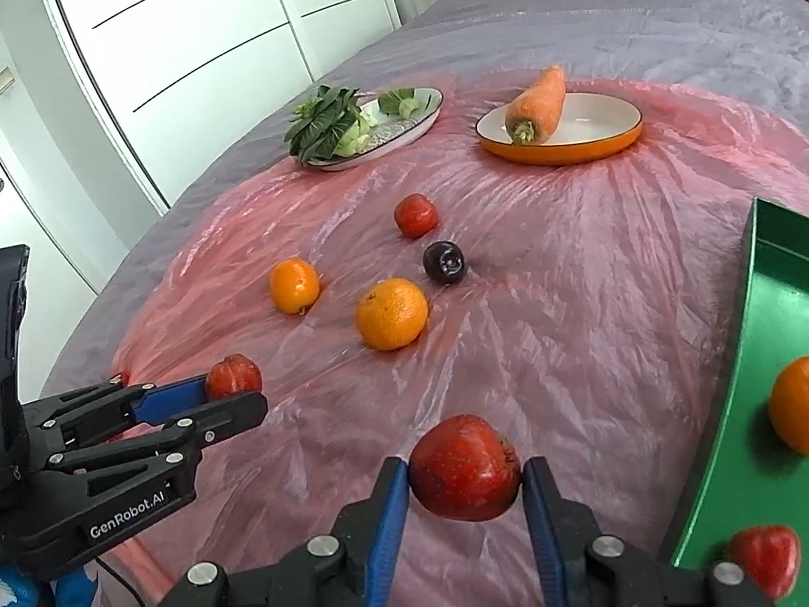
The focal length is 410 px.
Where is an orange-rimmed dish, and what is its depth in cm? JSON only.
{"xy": [600, 126], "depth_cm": 35.0}
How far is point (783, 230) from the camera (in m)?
0.205
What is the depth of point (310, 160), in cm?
44.2
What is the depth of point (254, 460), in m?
0.217
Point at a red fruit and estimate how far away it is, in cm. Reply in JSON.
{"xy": [463, 469], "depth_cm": 11.0}
